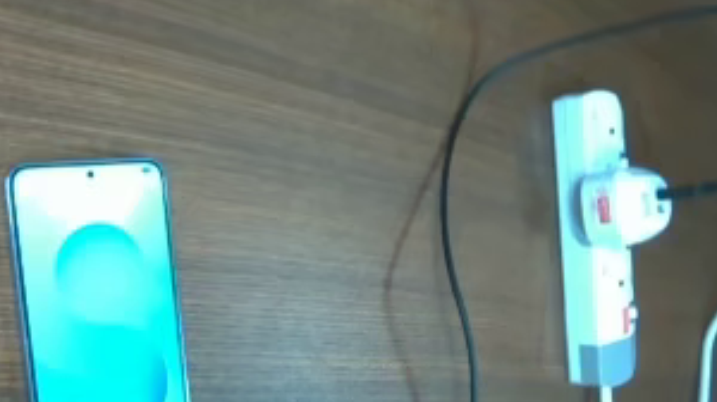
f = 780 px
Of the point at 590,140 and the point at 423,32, the point at 423,32 is lower.
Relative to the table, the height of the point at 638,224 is 57 millimeters.
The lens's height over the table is 319 millimeters.
